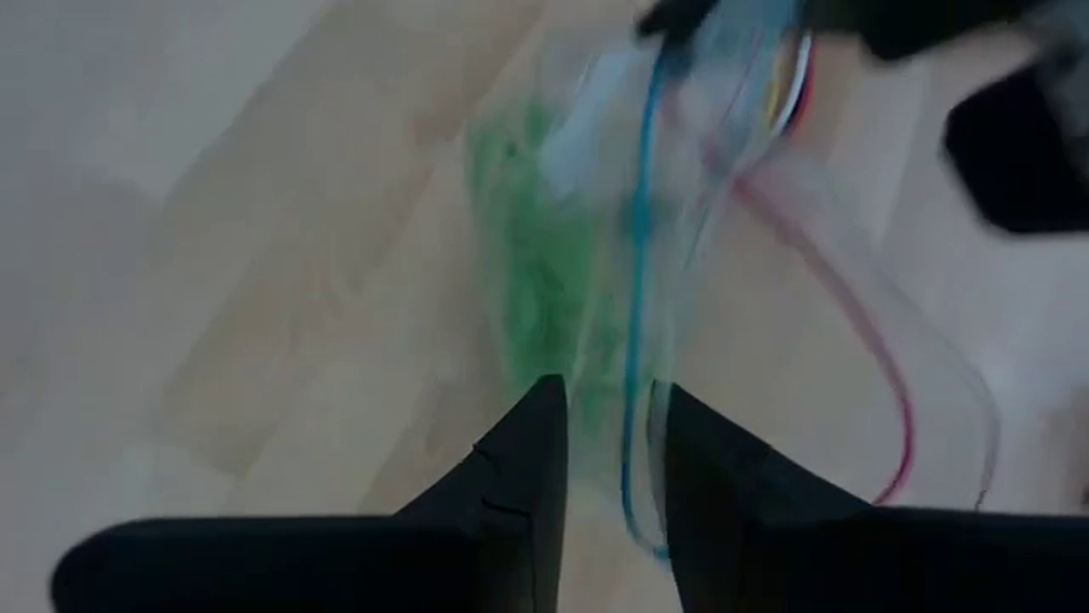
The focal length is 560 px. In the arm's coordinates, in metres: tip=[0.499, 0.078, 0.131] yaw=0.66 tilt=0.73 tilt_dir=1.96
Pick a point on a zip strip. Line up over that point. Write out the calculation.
Zip strip: at (627, 467)
Where the gripper would land: (503, 455)
Error right in the picture ≈ 0.052 m
Error up in the picture ≈ -0.003 m
Picture right, in the arm's axes = (cos(yaw), sin(yaw)) = (cos(0.66), sin(0.66)) = (0.790, 0.613)
Picture up, in the arm's axes = (-sin(yaw), cos(yaw)) = (-0.613, 0.790)
Move = error right · picture right + error up · picture up = 0.052 · (0.790, 0.613) + (-0.003) · (-0.613, 0.790) = (0.043, 0.030) m
New position = tip + move = (0.499, 0.078) + (0.043, 0.030) = (0.542, 0.108) m
Distance to move = √(0.043² + 0.030²) = 0.052 m
Already lined up (within 0.02 m)? 0.052 ≥ 0.02, so no
